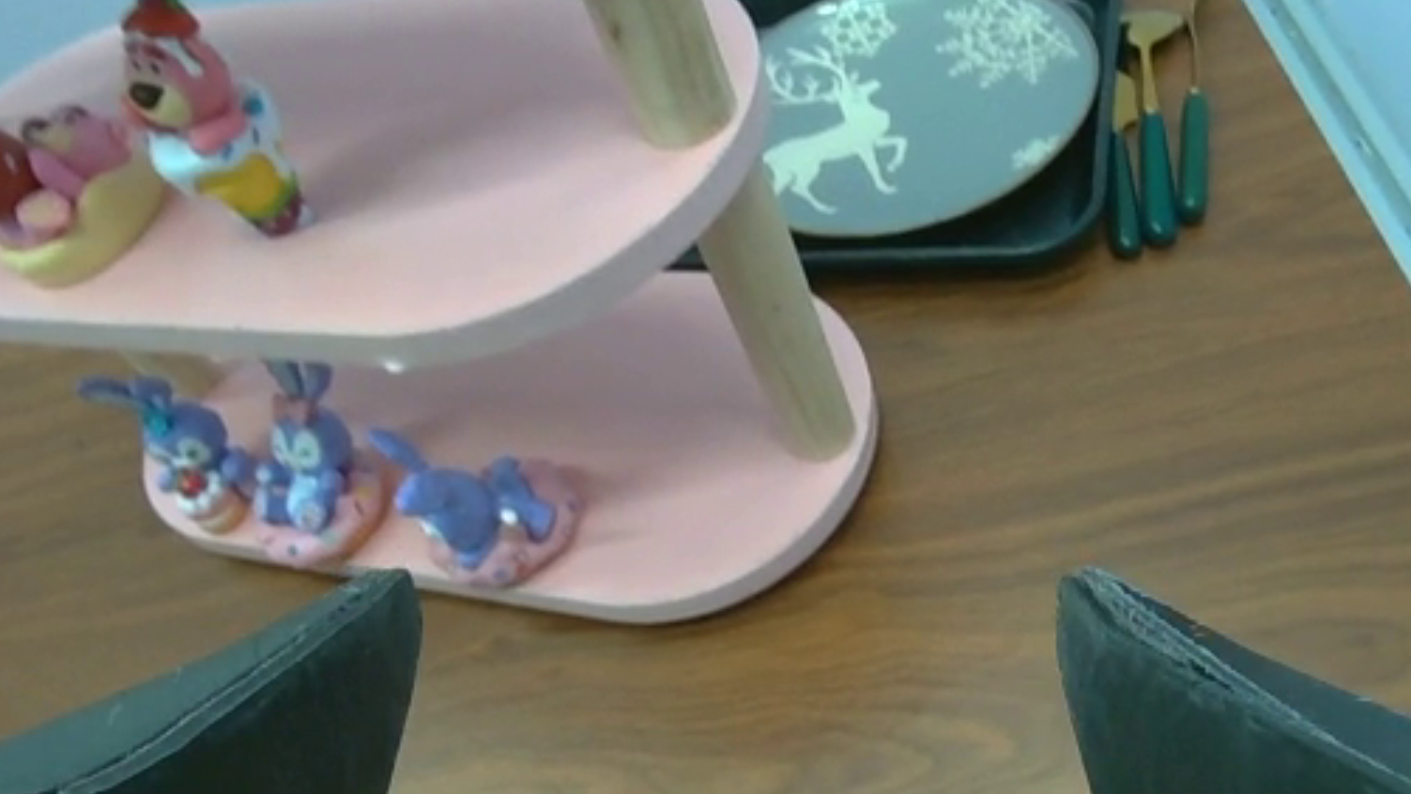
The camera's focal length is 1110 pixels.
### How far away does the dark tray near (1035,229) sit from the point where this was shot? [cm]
51.9 centimeters

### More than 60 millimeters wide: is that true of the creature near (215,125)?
No

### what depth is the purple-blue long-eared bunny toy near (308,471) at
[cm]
48.4 centimeters

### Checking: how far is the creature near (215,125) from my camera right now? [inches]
12.5 inches

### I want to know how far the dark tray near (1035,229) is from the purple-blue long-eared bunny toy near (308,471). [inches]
13.7 inches

